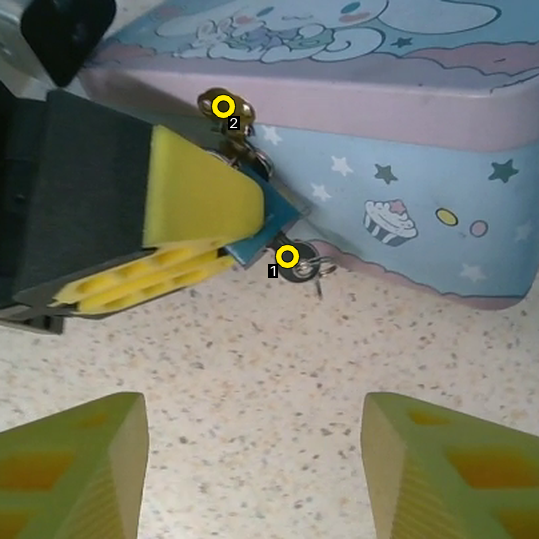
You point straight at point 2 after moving 0.009 meters left and 0.034 meters up.
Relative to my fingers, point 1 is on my right.
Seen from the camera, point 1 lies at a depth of 0.158 meters.
